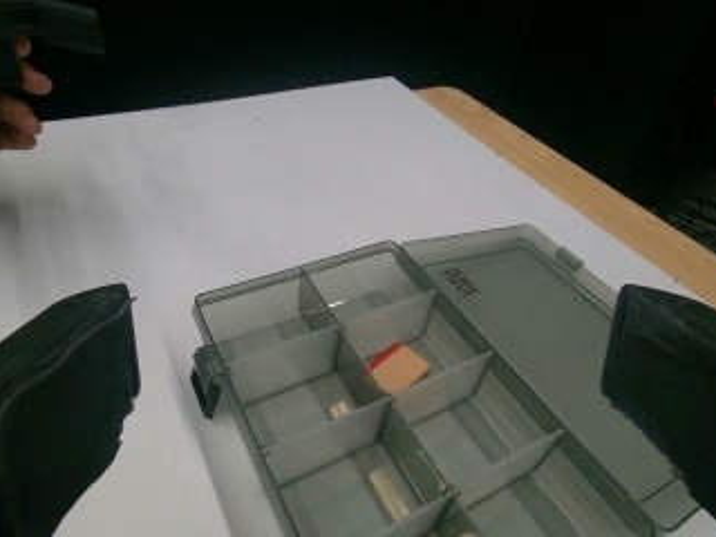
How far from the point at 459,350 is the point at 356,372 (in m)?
0.07

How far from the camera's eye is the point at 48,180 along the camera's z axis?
1.253 ft

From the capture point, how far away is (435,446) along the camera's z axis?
256 millimetres

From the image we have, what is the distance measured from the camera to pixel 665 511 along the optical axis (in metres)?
0.22

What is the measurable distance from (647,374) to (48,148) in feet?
1.57

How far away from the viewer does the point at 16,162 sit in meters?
0.39

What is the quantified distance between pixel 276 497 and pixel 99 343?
5.64 inches

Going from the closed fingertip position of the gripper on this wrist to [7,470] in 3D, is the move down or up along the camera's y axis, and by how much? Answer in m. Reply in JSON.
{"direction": "down", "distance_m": 0.016}

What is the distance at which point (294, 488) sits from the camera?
0.754ft

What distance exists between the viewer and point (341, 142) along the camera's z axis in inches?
19.10

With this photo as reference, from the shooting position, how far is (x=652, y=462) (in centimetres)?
26.2

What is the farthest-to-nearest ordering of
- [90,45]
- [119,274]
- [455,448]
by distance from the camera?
[119,274] → [90,45] → [455,448]

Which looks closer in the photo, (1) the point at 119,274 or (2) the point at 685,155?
(1) the point at 119,274

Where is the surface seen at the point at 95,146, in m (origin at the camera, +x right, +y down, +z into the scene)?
(-0.238, -0.110, 0.424)

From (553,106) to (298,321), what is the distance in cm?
140.3

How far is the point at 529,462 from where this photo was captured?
23.0cm

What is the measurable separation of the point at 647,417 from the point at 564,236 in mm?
357

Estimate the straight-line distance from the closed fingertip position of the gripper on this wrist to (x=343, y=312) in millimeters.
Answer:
205

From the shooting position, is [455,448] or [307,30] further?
[307,30]

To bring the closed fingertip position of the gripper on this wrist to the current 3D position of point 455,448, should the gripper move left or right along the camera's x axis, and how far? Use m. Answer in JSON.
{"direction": "right", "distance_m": 0.049}

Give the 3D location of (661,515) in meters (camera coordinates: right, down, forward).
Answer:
(0.131, 0.108, 0.219)

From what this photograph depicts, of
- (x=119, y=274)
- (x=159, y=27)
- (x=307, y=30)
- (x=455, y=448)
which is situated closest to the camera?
(x=455, y=448)

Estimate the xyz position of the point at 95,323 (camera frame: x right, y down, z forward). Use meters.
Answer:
(-0.038, 0.008, 0.068)

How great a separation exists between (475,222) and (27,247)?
0.34 meters

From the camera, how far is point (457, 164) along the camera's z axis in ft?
1.57

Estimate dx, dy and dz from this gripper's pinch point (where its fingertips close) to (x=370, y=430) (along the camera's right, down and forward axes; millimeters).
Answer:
(4, 73, 125)

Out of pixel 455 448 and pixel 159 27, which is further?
pixel 159 27
